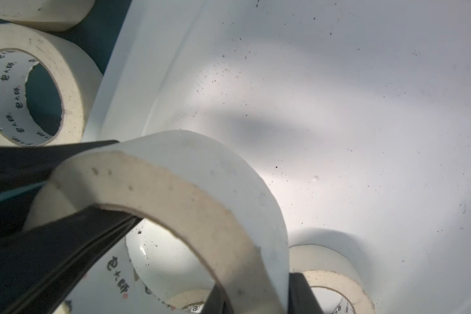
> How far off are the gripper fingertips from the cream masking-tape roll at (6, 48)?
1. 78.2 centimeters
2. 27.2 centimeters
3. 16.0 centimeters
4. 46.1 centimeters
2
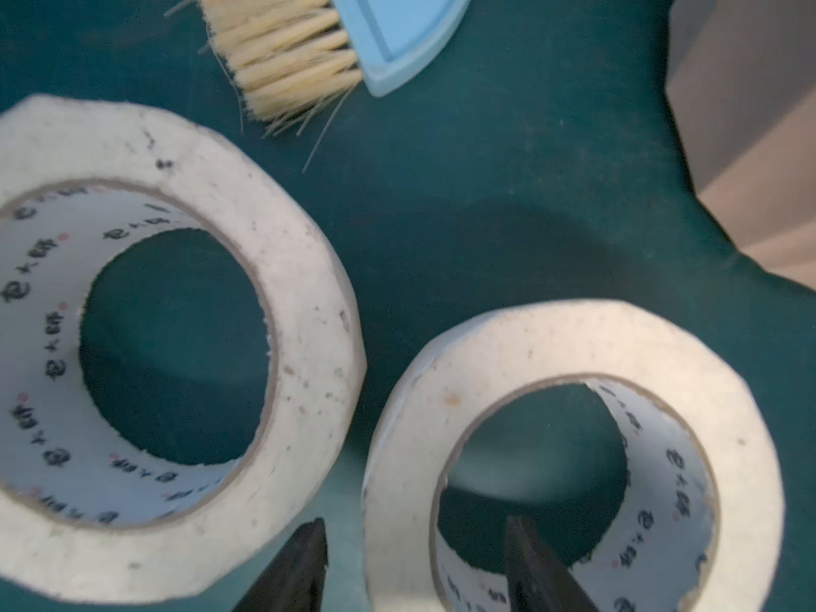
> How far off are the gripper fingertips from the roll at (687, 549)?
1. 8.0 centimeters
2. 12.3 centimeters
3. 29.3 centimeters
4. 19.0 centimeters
1
